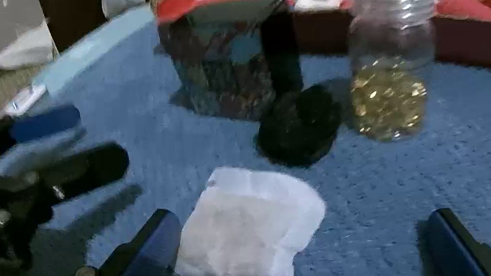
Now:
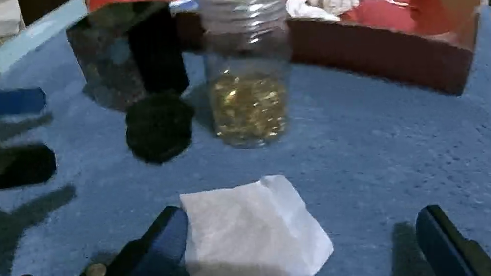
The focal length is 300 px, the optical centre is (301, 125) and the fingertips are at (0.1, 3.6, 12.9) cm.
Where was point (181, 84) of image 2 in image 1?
[298, 85]
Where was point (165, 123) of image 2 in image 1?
[319, 121]
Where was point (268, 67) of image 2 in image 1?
[416, 58]
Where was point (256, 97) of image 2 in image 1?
[402, 90]
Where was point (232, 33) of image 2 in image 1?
[383, 26]
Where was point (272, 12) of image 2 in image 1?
[426, 5]
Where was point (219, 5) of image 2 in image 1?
out of view
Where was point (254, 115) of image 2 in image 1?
[401, 107]
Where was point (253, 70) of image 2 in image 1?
[399, 62]
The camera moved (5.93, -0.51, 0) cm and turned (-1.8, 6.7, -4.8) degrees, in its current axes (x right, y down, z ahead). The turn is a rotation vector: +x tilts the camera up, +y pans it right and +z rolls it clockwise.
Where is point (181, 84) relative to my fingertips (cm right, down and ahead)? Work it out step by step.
In image 1: (298, 85)
Lens distortion: too large to triangulate
Depth by eye ≈ 19.2 cm
Right of the camera ≈ -8.2 cm
Down from the camera ≈ -2.8 cm
Offset = (right, down, depth) − fingertips = (-8.2, -2.8, 19.2) − (0.1, 3.6, 12.9) = (-8.3, -6.4, 6.3) cm
Between the fingers? no
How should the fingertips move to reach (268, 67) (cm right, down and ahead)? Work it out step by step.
In image 1: (416, 58)
Lens distortion: too large to triangulate
Depth by eye ≈ 13.6 cm
Right of the camera = (x − centre x) × depth / focal length = (268 − 301) × 13.6 / 300 = -1.5 cm
Down from the camera = (y − centre y) × depth / focal length = (67 − 125) × 13.6 / 300 = -2.6 cm
Offset = (right, down, depth) − fingertips = (-1.5, -2.6, 13.6) − (0.1, 3.6, 12.9) = (-1.6, -6.2, 0.7) cm
Between the fingers? no
